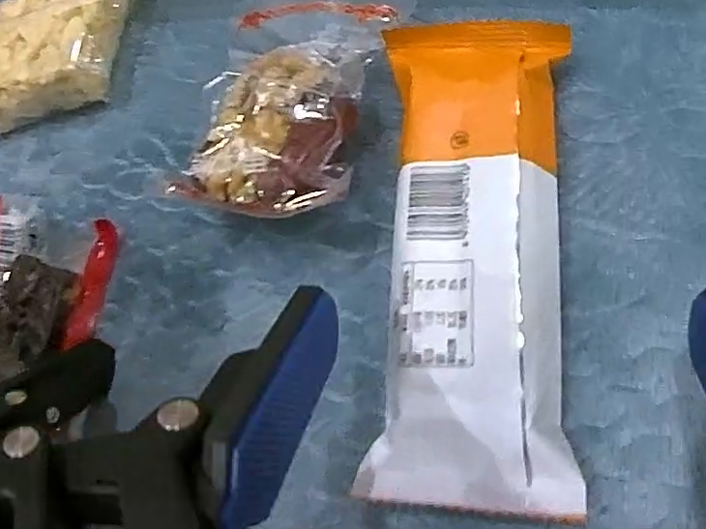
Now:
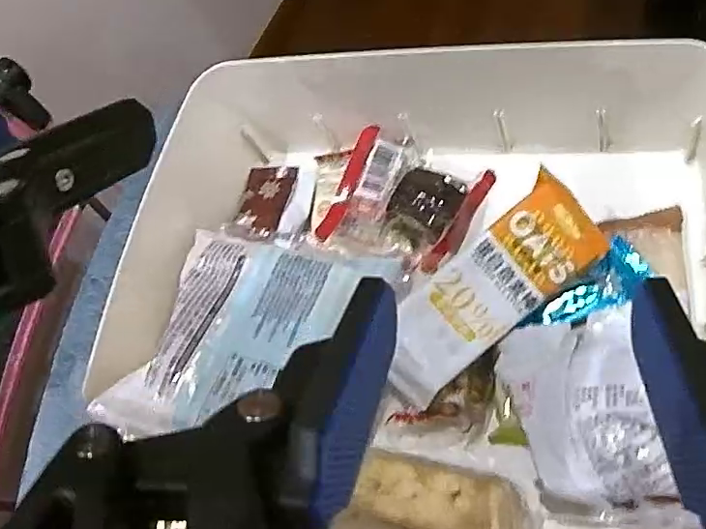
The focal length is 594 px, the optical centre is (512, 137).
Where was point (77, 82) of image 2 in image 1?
out of view
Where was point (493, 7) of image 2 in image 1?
out of view
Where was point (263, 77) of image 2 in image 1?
out of view
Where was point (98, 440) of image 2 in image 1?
on the gripper
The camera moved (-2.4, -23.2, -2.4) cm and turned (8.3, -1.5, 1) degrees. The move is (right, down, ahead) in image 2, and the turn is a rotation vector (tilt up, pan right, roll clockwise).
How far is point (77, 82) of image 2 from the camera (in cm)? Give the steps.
In image 1: out of view, so can't triangulate
Depth ~ 86.6 cm
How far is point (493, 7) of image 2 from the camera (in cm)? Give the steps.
In image 1: out of view, so can't triangulate
Depth ~ 144.2 cm
